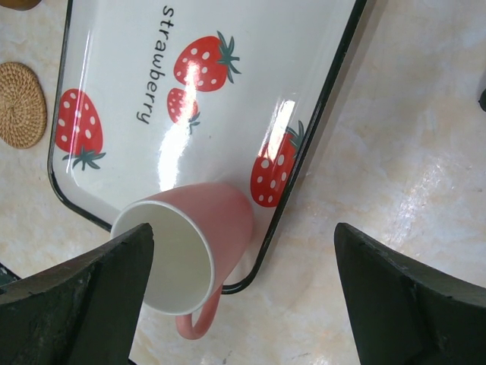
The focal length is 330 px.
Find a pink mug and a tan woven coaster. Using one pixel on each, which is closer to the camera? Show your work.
Pink mug: at (199, 216), depth: about 20.9 cm
Tan woven coaster: at (16, 103), depth: about 38.3 cm
Depths: 20.9 < 38.3
Closer to the camera: pink mug
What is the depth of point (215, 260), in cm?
20.6
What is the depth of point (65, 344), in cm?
7.7
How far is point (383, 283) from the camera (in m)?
0.095
